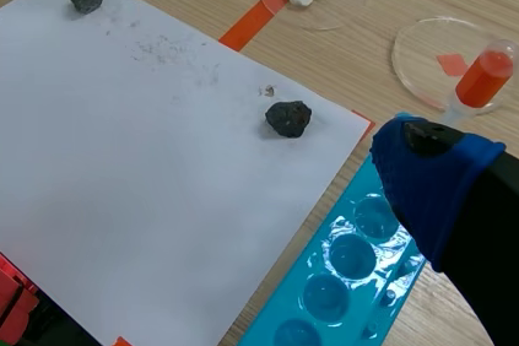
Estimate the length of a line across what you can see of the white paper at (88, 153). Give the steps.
Physical size ≈ 21.3 cm
Edge pixels: (13, 262), (181, 22)
Apparent size = √((181 − 13)² + (262 − 22)²) = 293 px
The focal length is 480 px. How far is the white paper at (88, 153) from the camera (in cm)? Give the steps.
Depth = focal length × physical size ÷ apparent size = 480 × 21.3 ÷ 293 = 34.9 cm
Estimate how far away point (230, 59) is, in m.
0.366
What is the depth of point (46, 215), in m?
0.297
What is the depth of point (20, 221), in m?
0.295
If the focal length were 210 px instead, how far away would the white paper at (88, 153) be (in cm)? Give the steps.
Depth = focal length × physical size ÷ apparent size = 210 × 21.3 ÷ 293 = 15.3 cm
